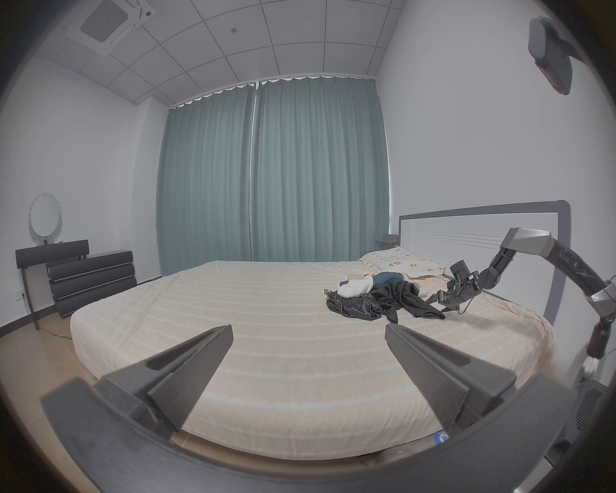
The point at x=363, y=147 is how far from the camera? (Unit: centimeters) 181.9 cm.
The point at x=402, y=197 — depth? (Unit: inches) 61.2 in.
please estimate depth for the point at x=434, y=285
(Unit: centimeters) 83.2 cm.
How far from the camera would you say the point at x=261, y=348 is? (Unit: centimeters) 42.9 cm.
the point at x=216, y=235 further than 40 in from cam Yep.
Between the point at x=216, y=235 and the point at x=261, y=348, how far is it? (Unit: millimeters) 1962 mm.
